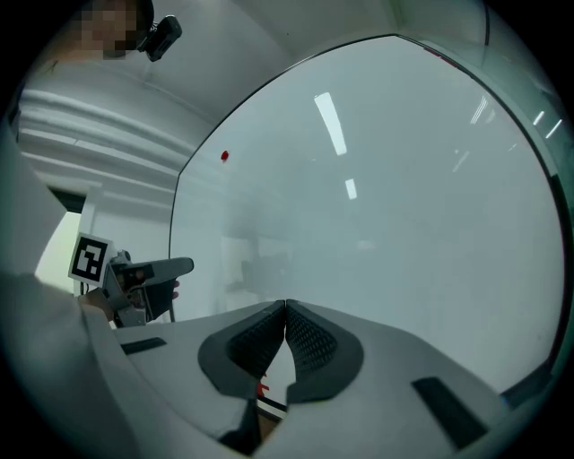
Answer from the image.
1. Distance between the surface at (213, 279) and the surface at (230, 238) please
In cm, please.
11.4 cm
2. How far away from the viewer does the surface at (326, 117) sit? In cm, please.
18.8 cm
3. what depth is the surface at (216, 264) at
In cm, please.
28.9 cm
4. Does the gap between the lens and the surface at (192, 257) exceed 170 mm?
yes
